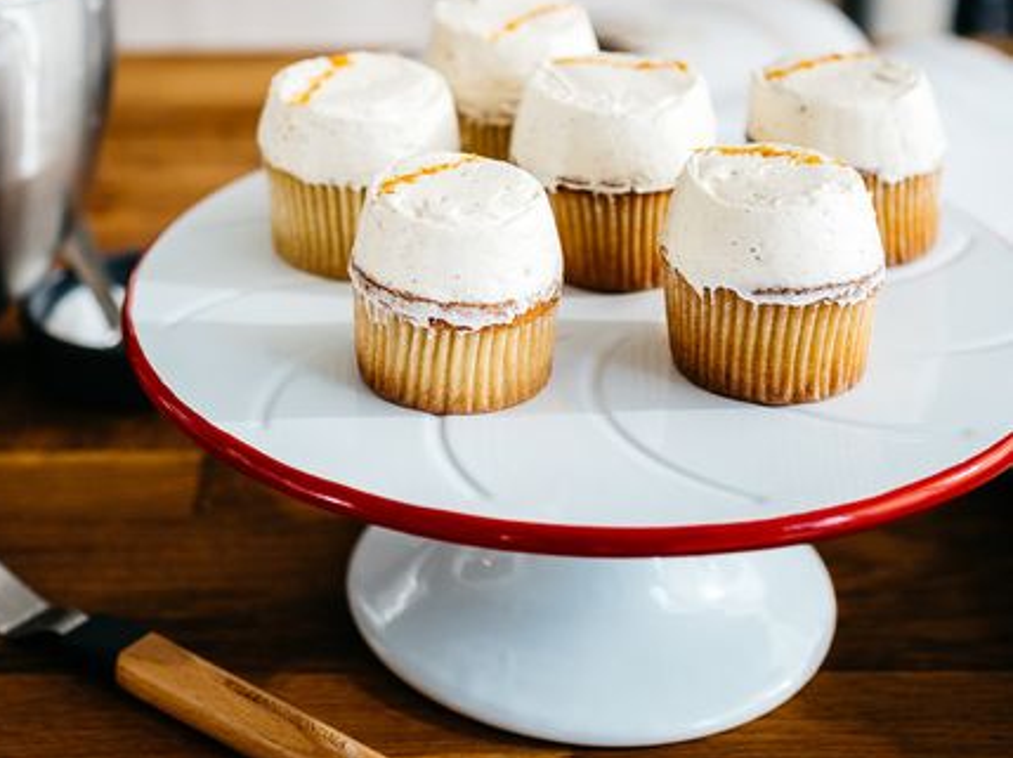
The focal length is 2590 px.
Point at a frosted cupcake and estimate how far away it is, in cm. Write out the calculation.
Pixel: (770, 272)
Endpoints: (759, 145), (782, 404)
Size in the image = √((782 − 759)² + (404 − 145)²) = 260 px
True size ≈ 8.5 cm
Distance = focal length × true size ÷ size in the image = 2590 × 8.5 ÷ 260 = 84.7 cm
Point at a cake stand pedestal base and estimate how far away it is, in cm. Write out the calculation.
Pixel: (593, 636)
Endpoints: (357, 622), (825, 650)
Size in the image = √((825 − 357)² + (650 − 622)²) = 469 px
True size ≈ 15.6 cm
Distance = focal length × true size ÷ size in the image = 2590 × 15.6 ÷ 469 = 86.1 cm
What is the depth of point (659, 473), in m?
0.804
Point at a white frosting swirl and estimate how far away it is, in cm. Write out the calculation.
Pixel: (773, 225)
Endpoints: (669, 206), (881, 249)
Size in the image = √((881 − 669)² + (249 − 206)²) = 216 px
True size ≈ 7.1 cm
Distance = focal length × true size ÷ size in the image = 2590 × 7.1 ÷ 216 = 85.1 cm
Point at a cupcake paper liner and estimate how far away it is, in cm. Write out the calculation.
Pixel: (766, 343)
Endpoints: (669, 329), (865, 357)
Size in the image = √((865 − 669)² + (357 − 329)²) = 198 px
True size ≈ 6.5 cm
Distance = focal length × true size ÷ size in the image = 2590 × 6.5 ÷ 198 = 85.0 cm
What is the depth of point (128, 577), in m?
0.910
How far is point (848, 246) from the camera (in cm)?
84.9
